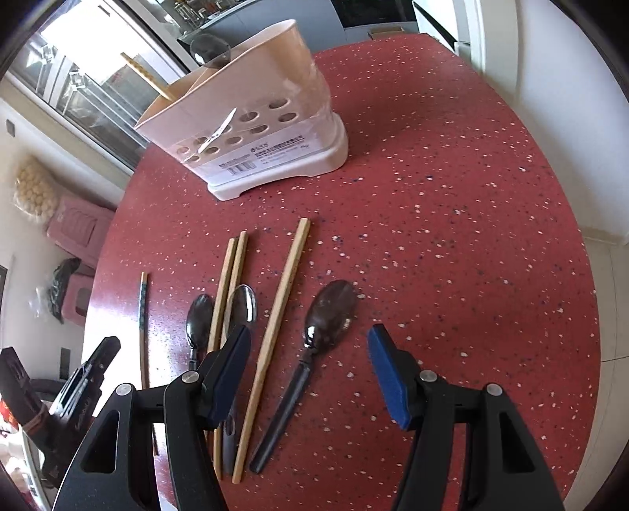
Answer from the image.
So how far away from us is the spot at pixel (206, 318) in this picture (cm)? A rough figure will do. The camera is 20 cm from the spot at pixel (206, 318).
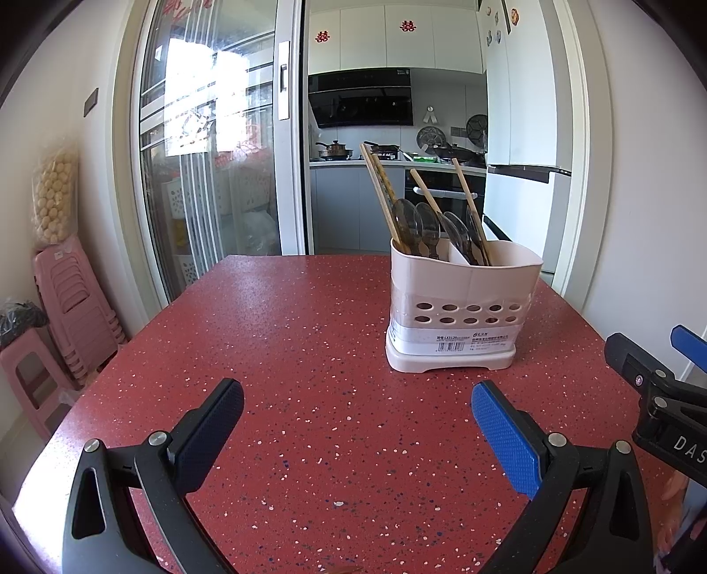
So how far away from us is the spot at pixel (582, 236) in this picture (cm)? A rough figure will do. The camera is 41 cm from the spot at pixel (582, 236).
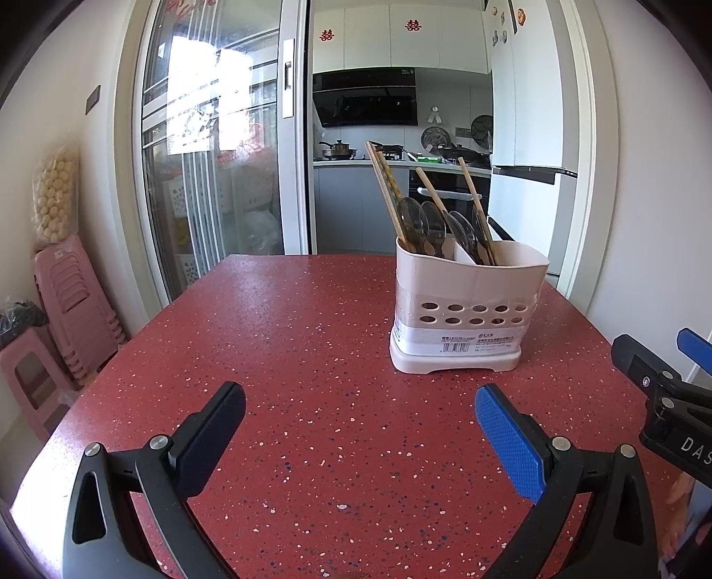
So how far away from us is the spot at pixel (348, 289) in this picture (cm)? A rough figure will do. The camera is 46 cm from the spot at pixel (348, 289).
